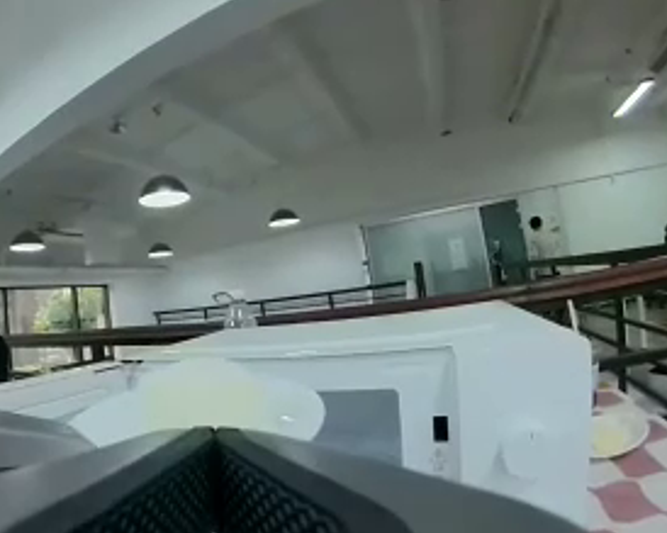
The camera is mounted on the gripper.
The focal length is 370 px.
> What depth does the camera see pixel <295, 368> at? No need to be exact. Tell me briefly.
Approximately 33 cm.
> Is distance camera to pixel <266, 278> smaller than 260 cm? Reply YES or NO.
NO
> Pixel <181, 295> and pixel <480, 419>: which is further from the camera? Tell me briefly.
Pixel <181, 295>.
> How far is pixel <295, 368> located from pixel <534, 368>? No need to be exact. Tell me briefly.
Around 19 cm.
